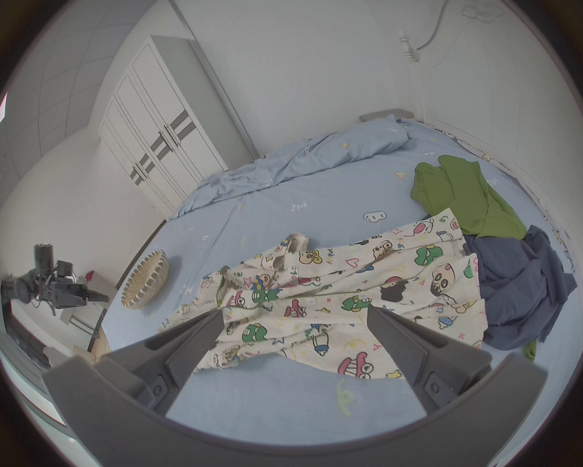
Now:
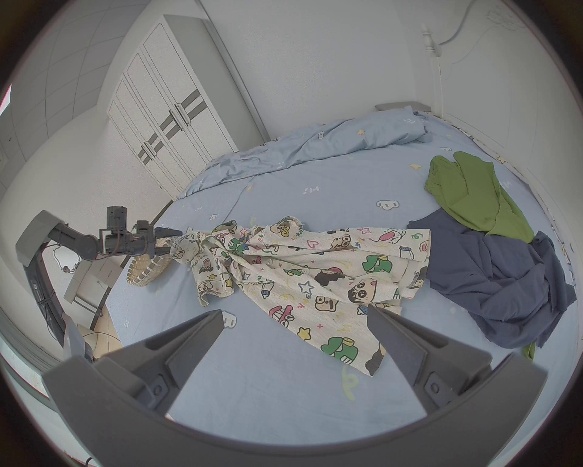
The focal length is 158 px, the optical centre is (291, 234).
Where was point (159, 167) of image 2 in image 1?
[151, 187]
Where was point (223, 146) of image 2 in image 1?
[212, 165]
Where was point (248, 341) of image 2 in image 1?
[244, 363]
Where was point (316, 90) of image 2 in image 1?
[301, 106]
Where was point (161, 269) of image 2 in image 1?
[154, 293]
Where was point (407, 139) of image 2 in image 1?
[391, 148]
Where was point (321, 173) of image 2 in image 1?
[308, 189]
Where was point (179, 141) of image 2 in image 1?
[170, 161]
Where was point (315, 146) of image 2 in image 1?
[301, 162]
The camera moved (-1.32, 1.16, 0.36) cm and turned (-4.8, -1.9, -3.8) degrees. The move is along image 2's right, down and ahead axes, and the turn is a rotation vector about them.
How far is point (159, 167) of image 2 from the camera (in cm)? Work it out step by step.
In image 1: (151, 187)
Lens distortion: too large to triangulate
Depth by eye ≈ 156.8 cm
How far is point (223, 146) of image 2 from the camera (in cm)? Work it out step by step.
In image 1: (212, 165)
Lens distortion: too large to triangulate
Depth by eye ≈ 125.4 cm
